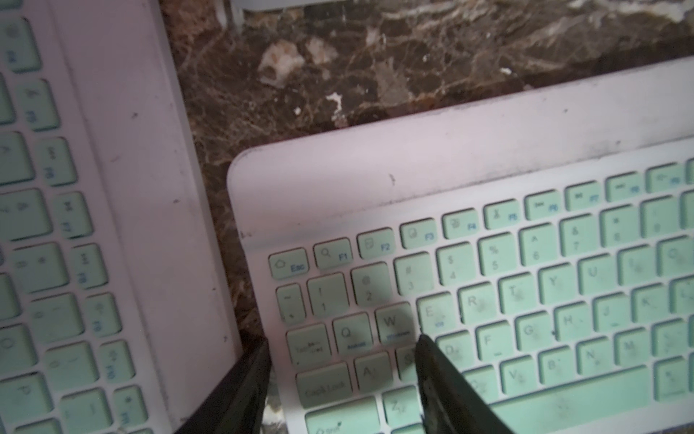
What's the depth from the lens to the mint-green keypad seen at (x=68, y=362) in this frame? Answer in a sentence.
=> The photo places the mint-green keypad seen at (x=68, y=362) at a depth of 3.3 inches.
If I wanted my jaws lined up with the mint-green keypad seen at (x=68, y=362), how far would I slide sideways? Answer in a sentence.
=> The horizontal offset in the image from the tool tip to the mint-green keypad seen at (x=68, y=362) is 3.7 inches left.
